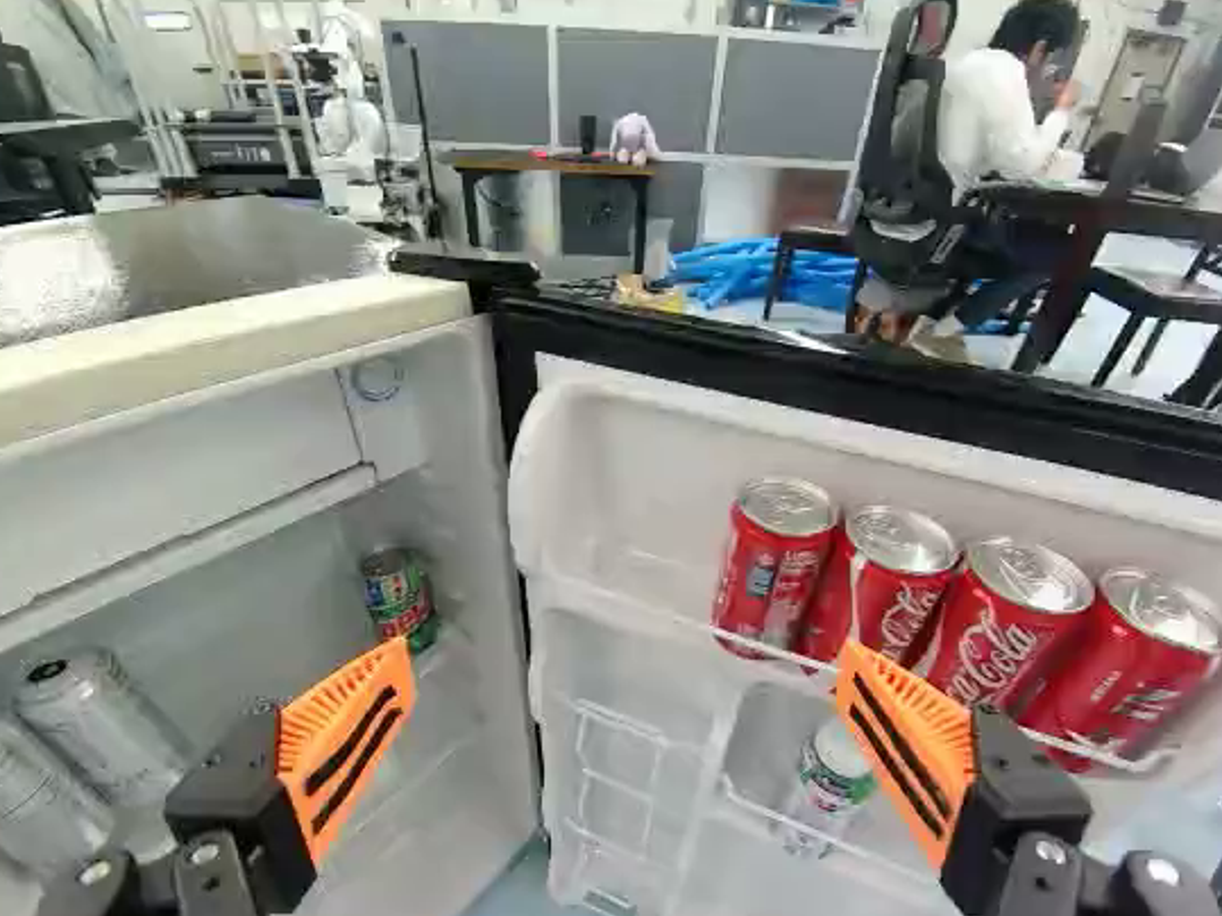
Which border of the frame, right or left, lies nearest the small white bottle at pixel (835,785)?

right

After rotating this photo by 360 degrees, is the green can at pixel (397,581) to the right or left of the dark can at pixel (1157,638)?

left

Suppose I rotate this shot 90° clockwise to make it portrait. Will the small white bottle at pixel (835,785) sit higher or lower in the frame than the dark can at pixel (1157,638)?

higher

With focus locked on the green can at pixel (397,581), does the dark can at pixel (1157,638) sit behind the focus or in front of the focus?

in front of the focus

